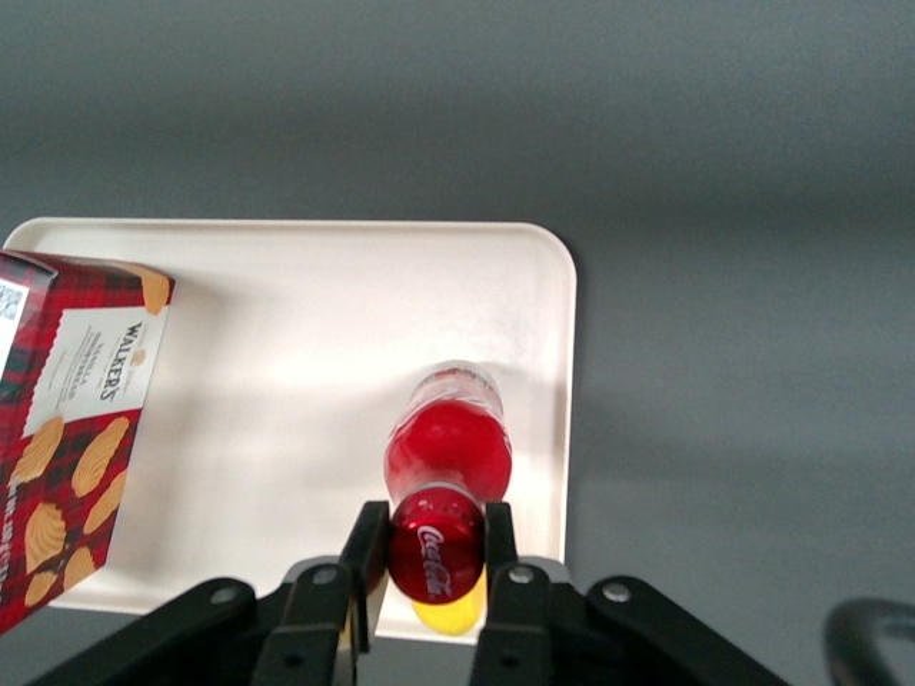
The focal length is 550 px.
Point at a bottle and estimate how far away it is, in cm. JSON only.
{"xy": [449, 449], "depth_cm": 17.8}
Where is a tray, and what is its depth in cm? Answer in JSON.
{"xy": [306, 327], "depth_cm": 35.7}
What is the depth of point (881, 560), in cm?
33.2
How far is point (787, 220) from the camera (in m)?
0.33
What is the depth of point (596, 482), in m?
0.34
